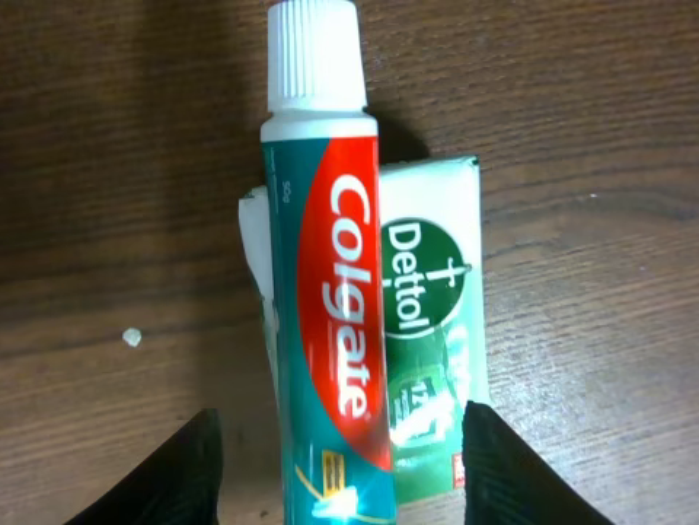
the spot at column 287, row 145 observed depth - 7.9 centimetres
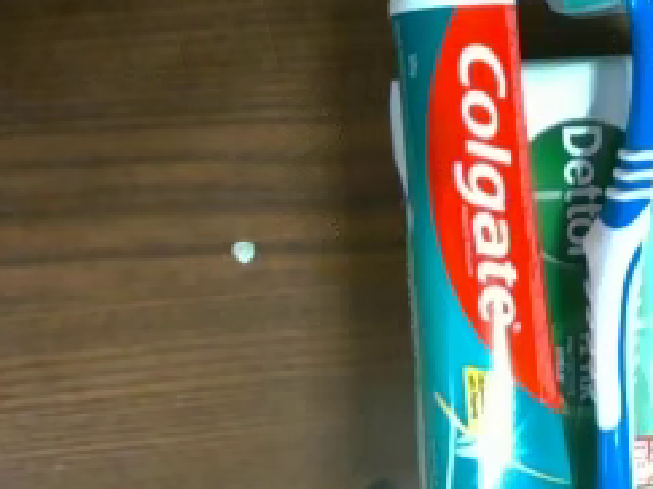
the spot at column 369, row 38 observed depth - 19.0 centimetres
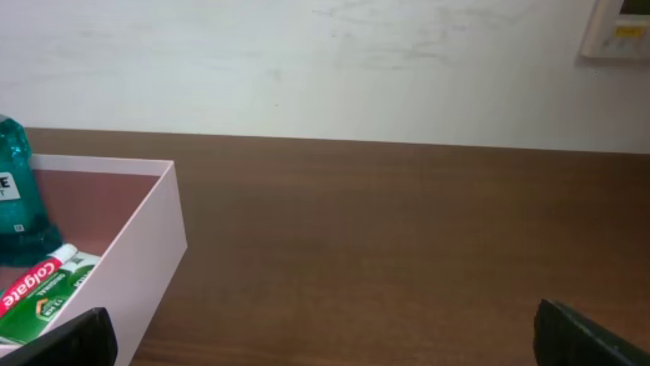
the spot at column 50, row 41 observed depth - 56.1 centimetres
